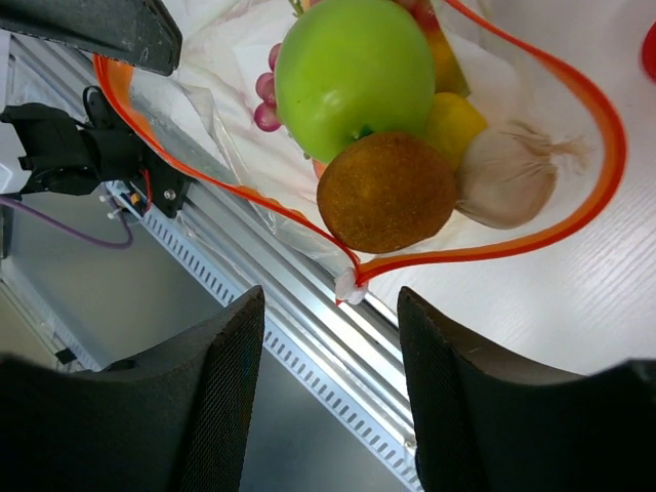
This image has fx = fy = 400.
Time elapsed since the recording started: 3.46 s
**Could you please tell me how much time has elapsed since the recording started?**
3.46 s

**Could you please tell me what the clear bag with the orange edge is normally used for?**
Holding or storing items

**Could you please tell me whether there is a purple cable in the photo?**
Yes, there is.

**Checking: how far is the spot @ (589, 113) from the surface at (327, 36) in inches? Tell me briefly.**
Around 8.5 in.

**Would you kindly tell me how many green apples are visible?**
One

